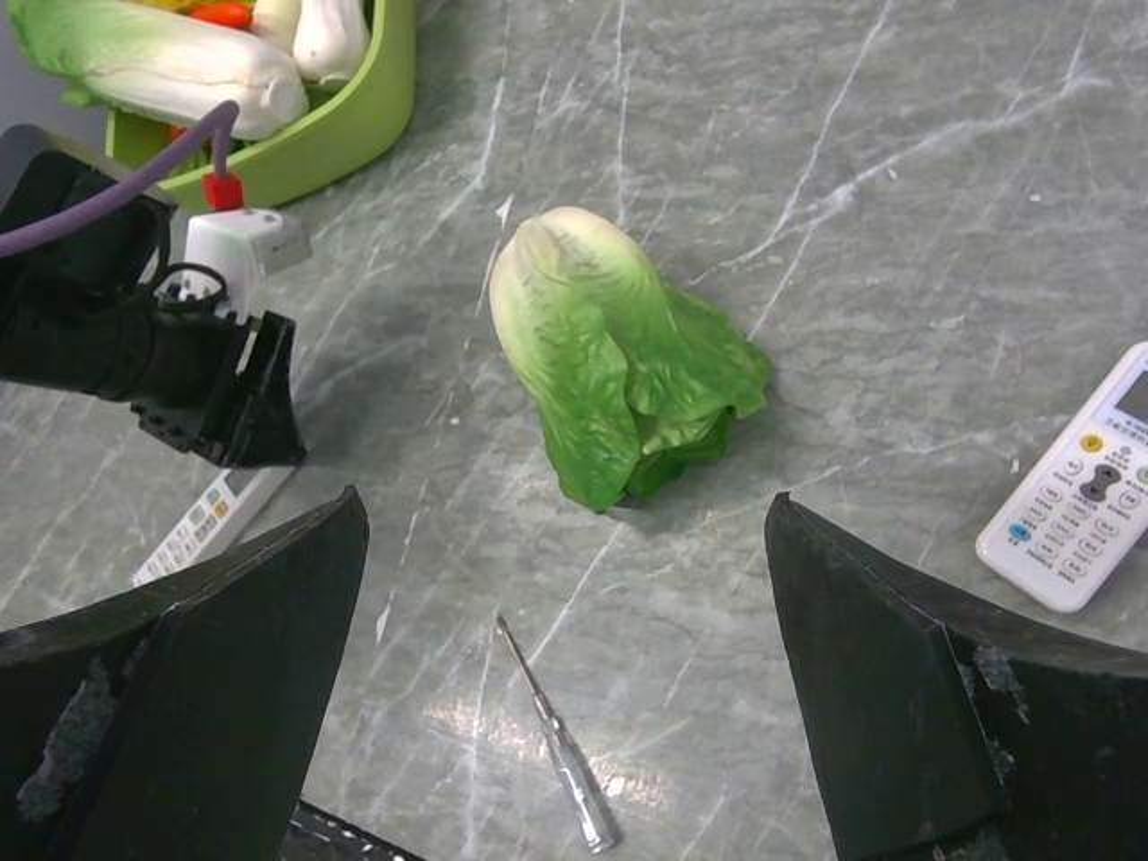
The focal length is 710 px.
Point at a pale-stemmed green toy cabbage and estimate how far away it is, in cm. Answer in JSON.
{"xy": [639, 375], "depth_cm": 33.3}
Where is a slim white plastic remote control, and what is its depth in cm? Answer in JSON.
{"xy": [237, 494], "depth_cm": 52.1}
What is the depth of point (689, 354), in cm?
34.9
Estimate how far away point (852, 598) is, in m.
0.101
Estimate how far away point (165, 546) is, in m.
0.535
